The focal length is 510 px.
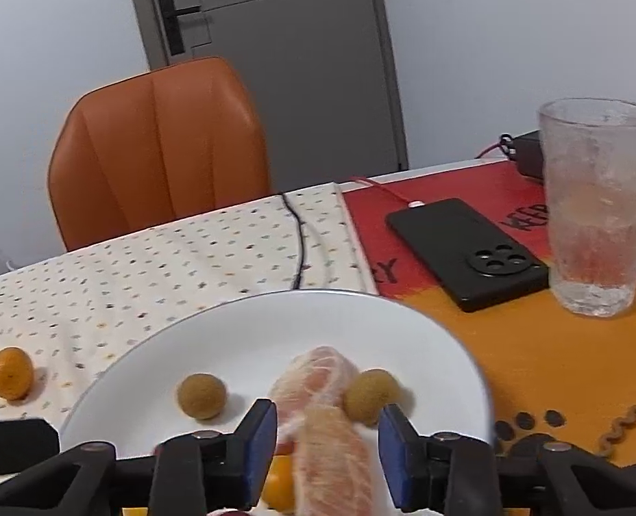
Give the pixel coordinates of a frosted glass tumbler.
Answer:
(596, 209)

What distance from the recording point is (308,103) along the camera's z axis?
1.901 m

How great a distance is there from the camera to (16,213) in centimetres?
185.5

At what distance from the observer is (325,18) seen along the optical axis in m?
1.761

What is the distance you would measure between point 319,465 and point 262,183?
800 millimetres

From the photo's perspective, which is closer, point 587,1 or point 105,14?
point 587,1

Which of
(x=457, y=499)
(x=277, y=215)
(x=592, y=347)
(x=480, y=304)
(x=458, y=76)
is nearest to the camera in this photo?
(x=457, y=499)

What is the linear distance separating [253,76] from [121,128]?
92.3cm

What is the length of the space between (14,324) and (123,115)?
0.697m

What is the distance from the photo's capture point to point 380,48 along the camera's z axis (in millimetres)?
1842

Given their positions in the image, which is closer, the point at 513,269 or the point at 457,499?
the point at 457,499

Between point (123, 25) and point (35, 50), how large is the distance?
36.2 cm

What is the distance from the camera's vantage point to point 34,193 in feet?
6.047

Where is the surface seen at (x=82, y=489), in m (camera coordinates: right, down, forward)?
(-0.038, 0.037, 0.070)

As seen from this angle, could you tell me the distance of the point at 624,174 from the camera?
9.58 inches

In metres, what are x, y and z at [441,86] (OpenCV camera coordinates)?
(0.371, -0.524, 1.458)

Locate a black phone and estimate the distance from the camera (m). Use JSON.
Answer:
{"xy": [469, 254], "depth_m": 0.372}

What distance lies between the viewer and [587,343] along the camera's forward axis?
0.275 meters

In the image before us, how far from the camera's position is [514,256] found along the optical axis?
1.170ft
